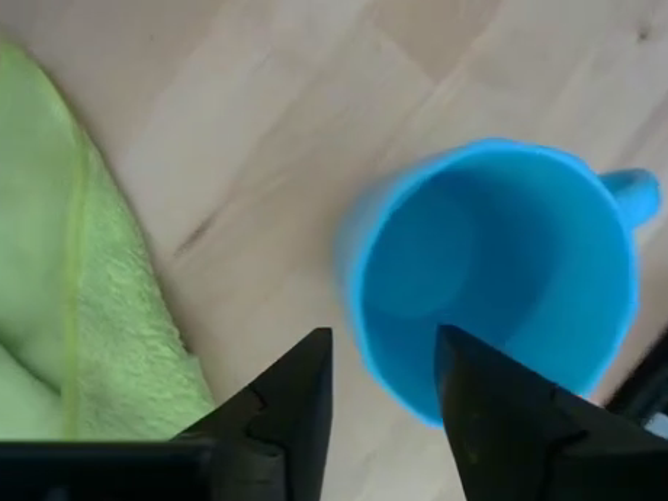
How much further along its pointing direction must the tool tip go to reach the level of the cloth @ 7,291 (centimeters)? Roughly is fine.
8 cm
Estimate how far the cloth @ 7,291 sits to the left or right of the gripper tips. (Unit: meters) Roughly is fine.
0.15 m left
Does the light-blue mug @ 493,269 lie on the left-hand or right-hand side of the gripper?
right
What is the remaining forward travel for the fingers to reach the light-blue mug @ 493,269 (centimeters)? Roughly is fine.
10 cm
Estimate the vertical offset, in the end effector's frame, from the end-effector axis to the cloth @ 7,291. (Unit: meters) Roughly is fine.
0.02 m down
